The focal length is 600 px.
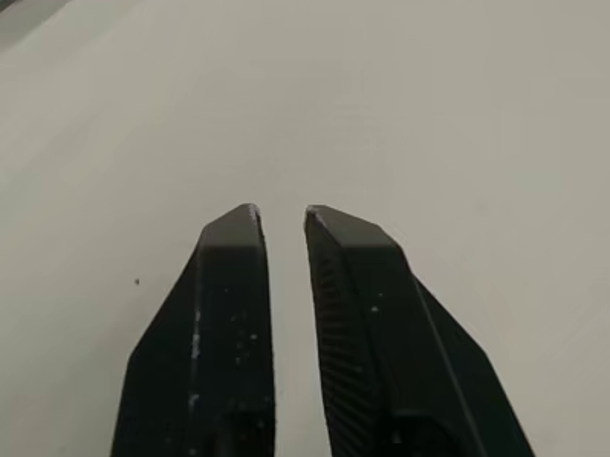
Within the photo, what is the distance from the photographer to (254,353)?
0.204 feet

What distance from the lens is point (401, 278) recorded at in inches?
2.93

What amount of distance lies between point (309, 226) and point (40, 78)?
0.410 feet

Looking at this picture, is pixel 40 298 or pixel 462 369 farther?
pixel 40 298

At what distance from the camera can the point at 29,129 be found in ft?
0.550

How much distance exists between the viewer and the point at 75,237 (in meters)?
0.158

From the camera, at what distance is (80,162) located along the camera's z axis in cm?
16.7

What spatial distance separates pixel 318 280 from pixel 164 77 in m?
0.123

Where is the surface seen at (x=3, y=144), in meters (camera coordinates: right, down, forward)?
(-0.087, -0.024, 0.164)

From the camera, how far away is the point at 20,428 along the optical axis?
13.6cm

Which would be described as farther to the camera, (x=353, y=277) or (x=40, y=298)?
(x=40, y=298)

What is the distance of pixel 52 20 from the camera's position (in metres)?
0.185

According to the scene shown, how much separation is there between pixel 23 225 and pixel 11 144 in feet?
0.087

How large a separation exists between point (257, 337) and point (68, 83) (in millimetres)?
144

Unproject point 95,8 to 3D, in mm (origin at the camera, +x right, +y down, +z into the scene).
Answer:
(-71, -75, 192)

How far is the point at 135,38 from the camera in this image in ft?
0.623

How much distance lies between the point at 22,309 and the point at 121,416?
4.01 inches

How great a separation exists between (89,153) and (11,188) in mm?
24

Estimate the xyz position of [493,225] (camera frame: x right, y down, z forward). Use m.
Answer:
(0.057, -0.001, 0.189)

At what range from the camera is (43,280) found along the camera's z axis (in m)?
0.151
